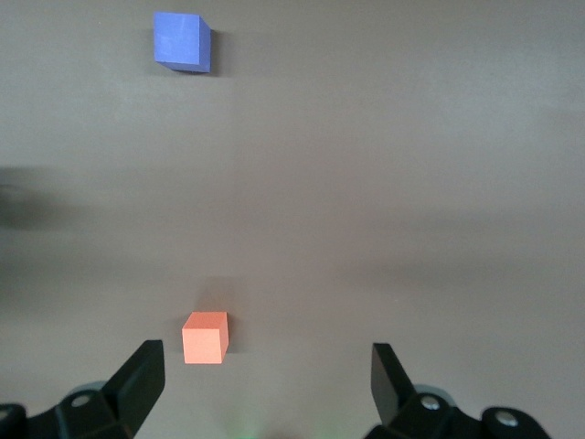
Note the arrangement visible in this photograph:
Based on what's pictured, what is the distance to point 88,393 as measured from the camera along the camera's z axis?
0.114 metres

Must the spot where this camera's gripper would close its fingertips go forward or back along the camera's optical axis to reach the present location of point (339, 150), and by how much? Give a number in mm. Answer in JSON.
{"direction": "forward", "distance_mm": 387}

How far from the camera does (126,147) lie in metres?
0.550

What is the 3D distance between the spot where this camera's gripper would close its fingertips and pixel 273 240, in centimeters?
42.2

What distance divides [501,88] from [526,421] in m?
0.561

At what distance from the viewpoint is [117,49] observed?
1.700 ft

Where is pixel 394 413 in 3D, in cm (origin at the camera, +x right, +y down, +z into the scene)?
(3.3, 6.5, 11.8)

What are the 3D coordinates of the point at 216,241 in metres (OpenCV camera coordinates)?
(-0.130, 0.035, 0.585)

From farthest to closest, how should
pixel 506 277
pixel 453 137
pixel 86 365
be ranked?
pixel 86 365
pixel 506 277
pixel 453 137

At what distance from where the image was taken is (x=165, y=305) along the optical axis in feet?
2.006

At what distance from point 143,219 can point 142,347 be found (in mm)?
475

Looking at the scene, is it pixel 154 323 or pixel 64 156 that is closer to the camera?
pixel 64 156

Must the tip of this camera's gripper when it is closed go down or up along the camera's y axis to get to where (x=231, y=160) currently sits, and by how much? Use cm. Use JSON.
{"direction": "up", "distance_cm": 15.4}

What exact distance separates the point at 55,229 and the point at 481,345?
2.494ft

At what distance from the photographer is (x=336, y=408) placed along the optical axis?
65.9 centimetres

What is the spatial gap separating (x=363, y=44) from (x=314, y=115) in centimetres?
12.3

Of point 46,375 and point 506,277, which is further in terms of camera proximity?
point 46,375

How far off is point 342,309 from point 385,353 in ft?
1.605

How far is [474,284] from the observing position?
23.66 inches

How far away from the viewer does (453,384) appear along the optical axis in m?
0.646

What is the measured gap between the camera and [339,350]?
63.1cm

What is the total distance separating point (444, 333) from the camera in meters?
0.622

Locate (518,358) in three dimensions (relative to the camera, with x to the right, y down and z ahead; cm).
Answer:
(40.4, 24.8, 63.3)

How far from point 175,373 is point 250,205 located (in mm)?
345

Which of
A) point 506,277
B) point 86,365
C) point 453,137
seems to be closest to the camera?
point 453,137

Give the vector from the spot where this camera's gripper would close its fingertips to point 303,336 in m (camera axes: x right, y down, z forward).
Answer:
(0.025, 0.144, 0.460)

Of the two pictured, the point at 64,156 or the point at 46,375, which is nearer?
the point at 64,156
